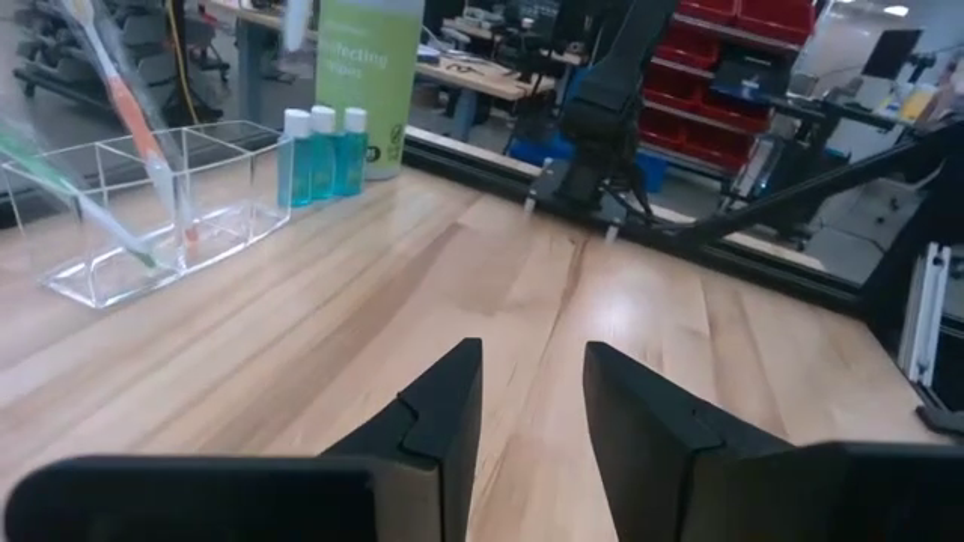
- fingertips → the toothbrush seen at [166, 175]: 312 mm
